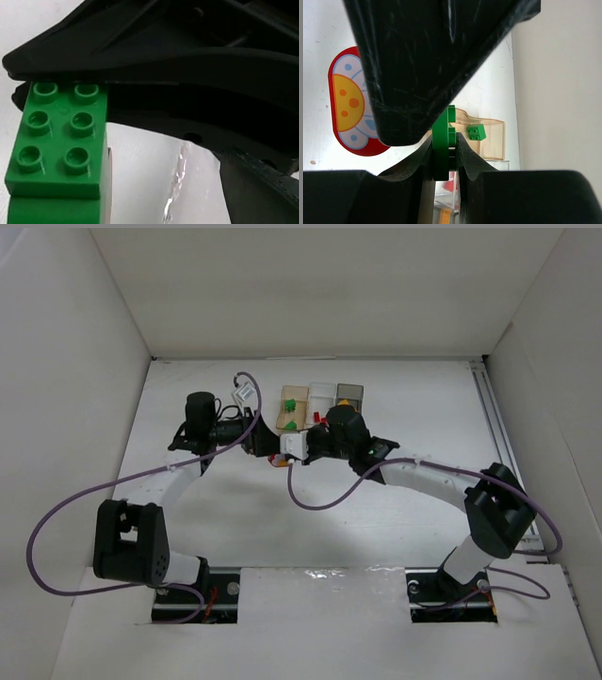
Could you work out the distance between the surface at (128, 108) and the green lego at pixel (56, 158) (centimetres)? Roughly 4.7 cm.
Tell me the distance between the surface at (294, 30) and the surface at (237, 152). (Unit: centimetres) Roughly 4.8 cm.
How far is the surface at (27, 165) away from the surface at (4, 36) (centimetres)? Roughly 28.3 cm.
